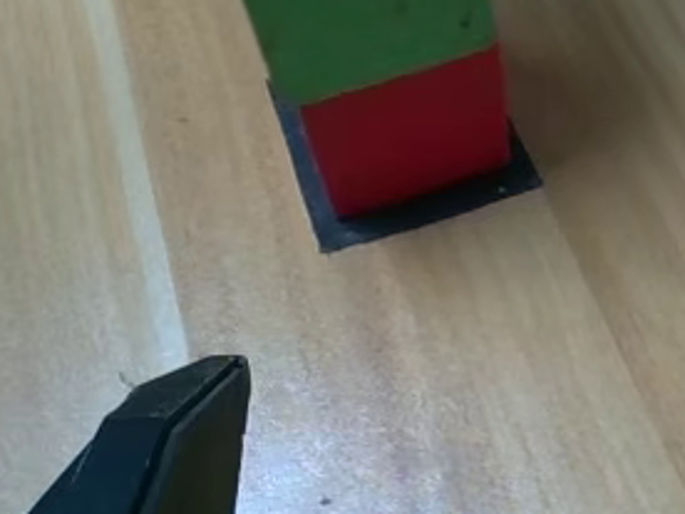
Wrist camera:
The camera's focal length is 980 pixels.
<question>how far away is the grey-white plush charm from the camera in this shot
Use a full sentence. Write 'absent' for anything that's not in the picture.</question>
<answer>absent</answer>
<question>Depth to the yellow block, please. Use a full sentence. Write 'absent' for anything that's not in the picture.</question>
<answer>absent</answer>
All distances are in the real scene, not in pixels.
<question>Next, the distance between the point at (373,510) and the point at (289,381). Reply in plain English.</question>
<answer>Straight-line distance, the point at (373,510) to the point at (289,381): 0.032 m.</answer>
